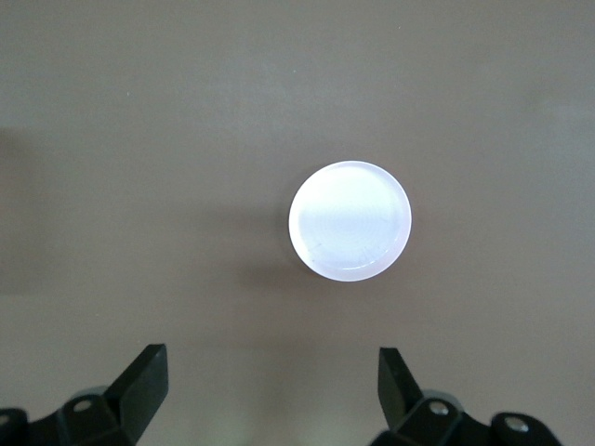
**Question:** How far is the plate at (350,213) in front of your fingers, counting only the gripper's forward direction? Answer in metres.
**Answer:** 0.395 m

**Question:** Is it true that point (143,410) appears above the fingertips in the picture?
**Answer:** no

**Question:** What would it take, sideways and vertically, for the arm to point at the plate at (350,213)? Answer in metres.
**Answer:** right 0.091 m; up 0.032 m

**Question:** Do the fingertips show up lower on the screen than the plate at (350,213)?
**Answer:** yes

